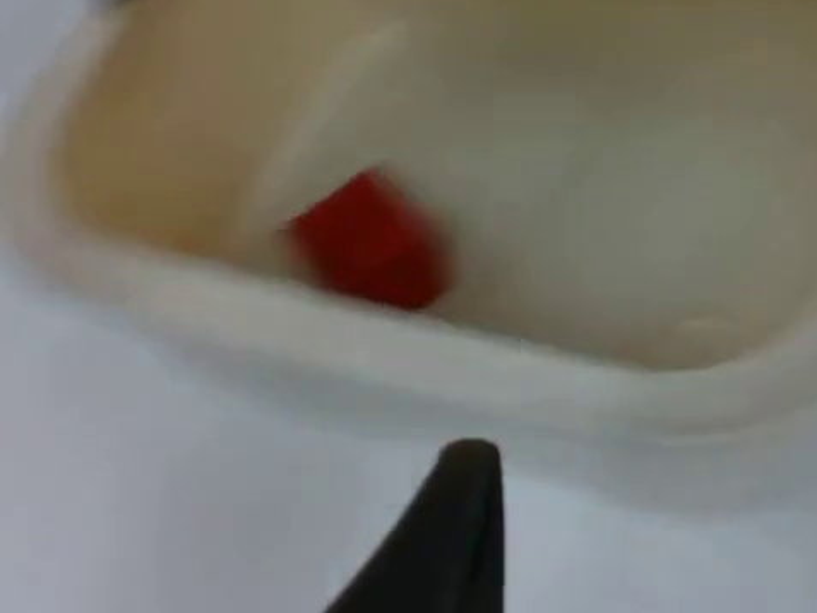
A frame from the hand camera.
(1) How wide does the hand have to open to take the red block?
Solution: 53 millimeters
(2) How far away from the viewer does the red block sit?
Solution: 461 millimeters
